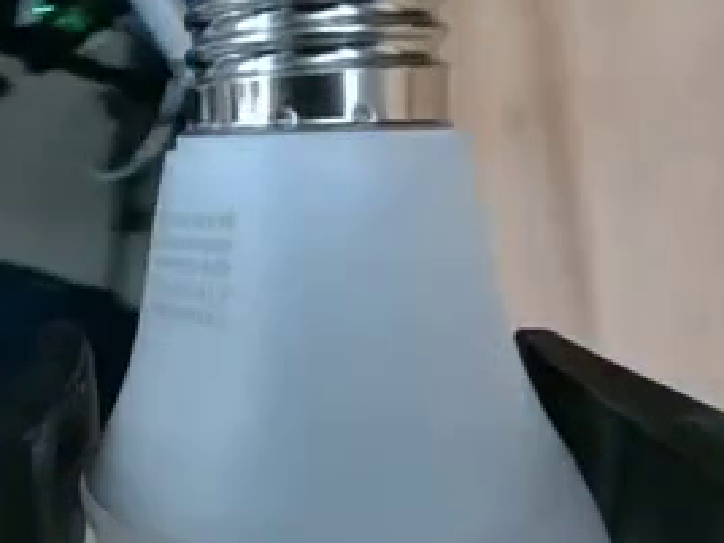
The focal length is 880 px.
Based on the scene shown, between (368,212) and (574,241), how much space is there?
315mm

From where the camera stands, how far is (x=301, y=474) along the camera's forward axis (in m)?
0.079

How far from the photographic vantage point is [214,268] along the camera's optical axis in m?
0.083

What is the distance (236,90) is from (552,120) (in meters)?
0.337

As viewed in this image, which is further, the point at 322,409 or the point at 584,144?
the point at 584,144

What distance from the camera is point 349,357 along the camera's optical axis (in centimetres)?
8.0

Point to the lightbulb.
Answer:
(312, 352)

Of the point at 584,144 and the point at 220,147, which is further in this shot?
the point at 584,144

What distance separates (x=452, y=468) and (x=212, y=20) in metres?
0.048

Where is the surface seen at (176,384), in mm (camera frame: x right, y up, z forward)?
(-18, -11, 83)

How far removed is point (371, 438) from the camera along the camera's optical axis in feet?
0.263

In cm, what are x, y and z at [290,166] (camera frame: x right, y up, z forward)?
(-0.7, 1.0, 8.1)

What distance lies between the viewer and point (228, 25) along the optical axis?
0.273 feet

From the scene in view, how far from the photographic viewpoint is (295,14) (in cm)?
8.2

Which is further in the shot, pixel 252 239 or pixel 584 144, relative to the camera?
pixel 584 144

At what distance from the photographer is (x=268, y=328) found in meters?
0.080

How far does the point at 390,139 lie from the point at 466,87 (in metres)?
0.370

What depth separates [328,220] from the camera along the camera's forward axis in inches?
3.19
